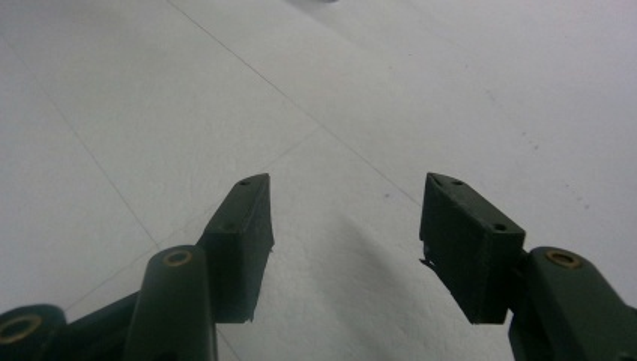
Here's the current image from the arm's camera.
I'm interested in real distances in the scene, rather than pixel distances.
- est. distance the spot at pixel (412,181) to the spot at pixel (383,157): 0.02 m
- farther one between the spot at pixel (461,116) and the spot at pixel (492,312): the spot at pixel (461,116)
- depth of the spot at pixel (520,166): 0.16 m
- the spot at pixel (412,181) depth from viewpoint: 0.15 m
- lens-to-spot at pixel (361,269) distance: 0.13 m
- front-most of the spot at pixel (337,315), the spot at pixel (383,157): the spot at pixel (337,315)
